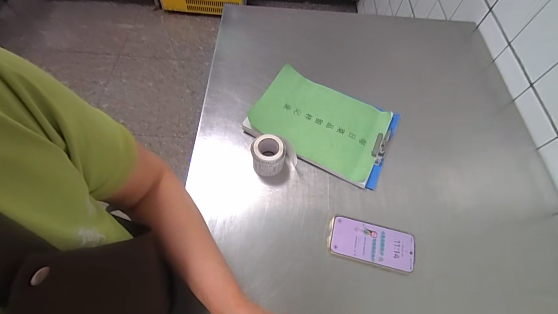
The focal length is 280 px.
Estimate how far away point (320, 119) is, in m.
0.606
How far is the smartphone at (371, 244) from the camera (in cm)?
50.9
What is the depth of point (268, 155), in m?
0.532
